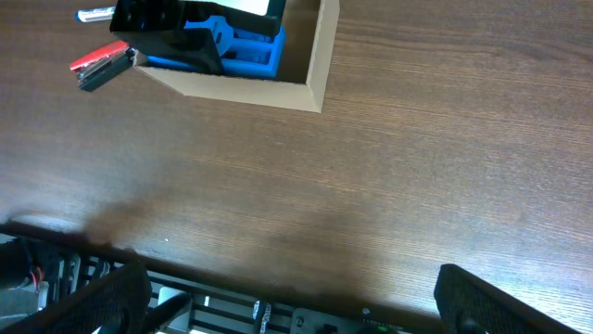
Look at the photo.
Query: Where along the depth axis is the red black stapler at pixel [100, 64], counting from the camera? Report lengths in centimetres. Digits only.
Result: 42.5
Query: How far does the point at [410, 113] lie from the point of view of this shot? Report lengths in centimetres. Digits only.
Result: 35.5
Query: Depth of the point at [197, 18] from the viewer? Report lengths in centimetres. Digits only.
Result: 23.5
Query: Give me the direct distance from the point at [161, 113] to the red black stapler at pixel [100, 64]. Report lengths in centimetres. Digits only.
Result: 11.5
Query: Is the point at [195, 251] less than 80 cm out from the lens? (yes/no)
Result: Yes.
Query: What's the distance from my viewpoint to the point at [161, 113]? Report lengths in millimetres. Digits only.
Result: 422
